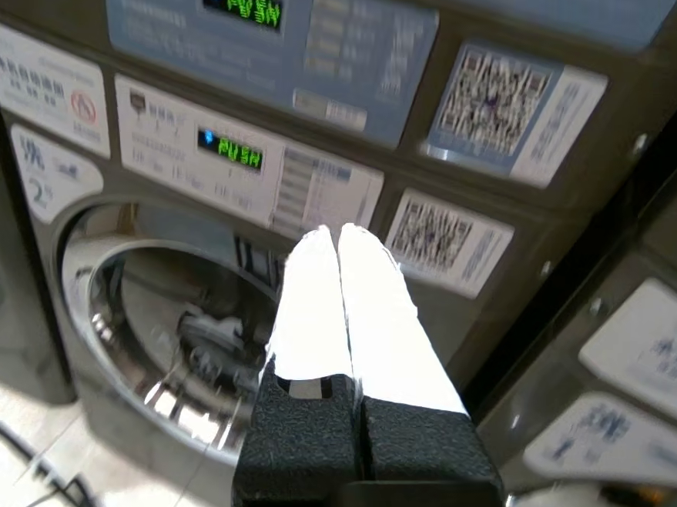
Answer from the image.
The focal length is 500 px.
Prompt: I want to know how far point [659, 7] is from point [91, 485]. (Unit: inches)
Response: 50 in

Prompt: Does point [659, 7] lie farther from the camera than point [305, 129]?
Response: nope

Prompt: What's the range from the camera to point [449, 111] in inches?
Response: 15 in

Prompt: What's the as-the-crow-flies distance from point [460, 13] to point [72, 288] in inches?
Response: 27 in

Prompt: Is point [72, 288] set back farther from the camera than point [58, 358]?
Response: nope

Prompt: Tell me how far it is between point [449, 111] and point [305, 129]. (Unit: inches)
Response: 5 in

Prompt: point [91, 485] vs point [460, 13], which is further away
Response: point [91, 485]

